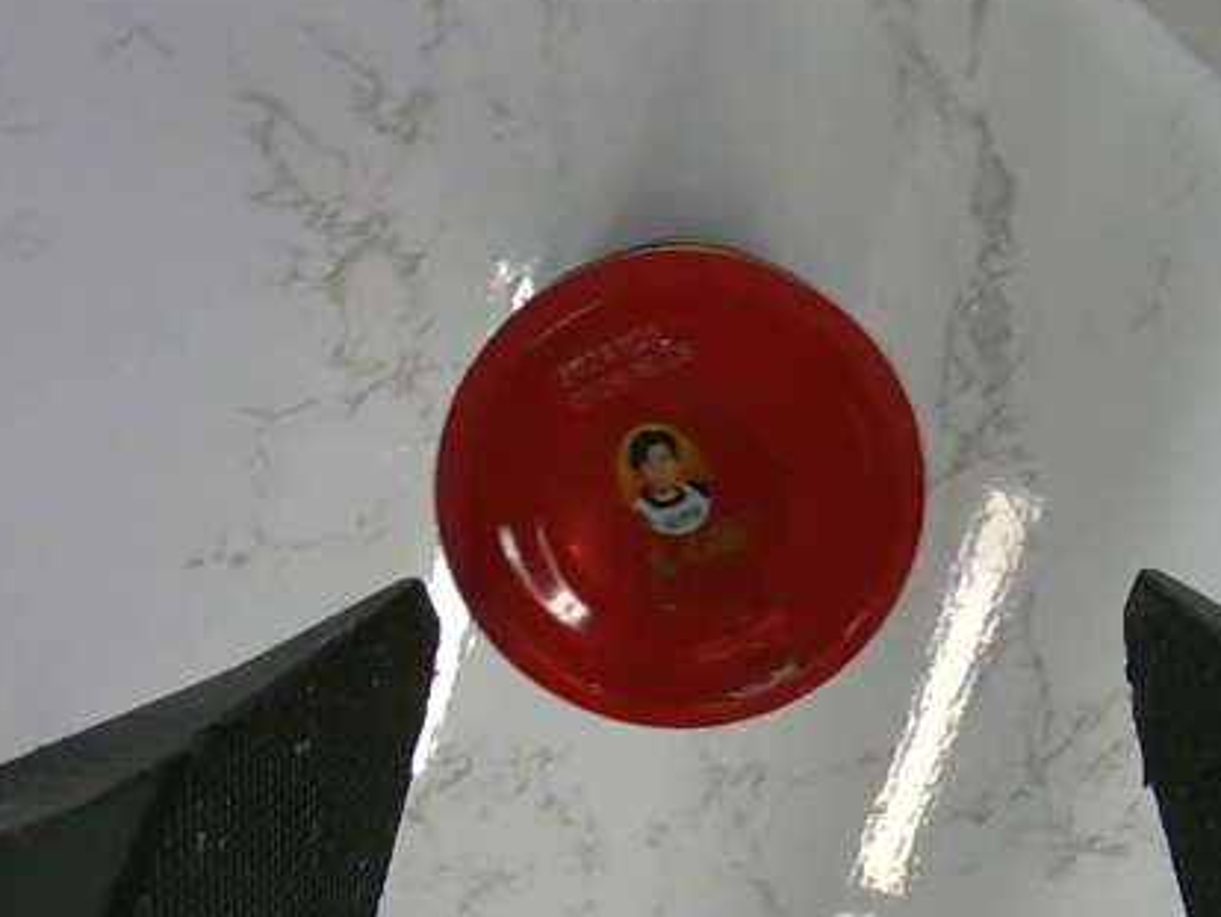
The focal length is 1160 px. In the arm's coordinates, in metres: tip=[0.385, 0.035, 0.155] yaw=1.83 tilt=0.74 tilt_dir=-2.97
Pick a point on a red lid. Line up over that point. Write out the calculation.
Red lid: at (679, 479)
Where the gripper would land: (770, 586)
Error right in the image ≈ -0.013 m
Error up in the image ≈ 0.015 m
Image right, in the arm's axes = (cos(yaw), sin(yaw)) = (cos(1.83), sin(1.83)) = (-0.256, 0.967)
Image up, in the arm's axes = (-sin(yaw), cos(yaw)) = (-0.967, -0.256)
Move = error right * image right + error up * image up = -0.013 * (-0.256, 0.967) + 0.015 * (-0.967, -0.256) = (-0.011, -0.016) m
Goal = tip + move = (0.385, 0.035) + (-0.011, -0.016) = (0.374, 0.019) m
Length of the move = sqrt((-0.011)^2 + (-0.016)^2) = 0.019 m
Already lined up (within 0.02 m)? 0.019 < 0.02, so yes
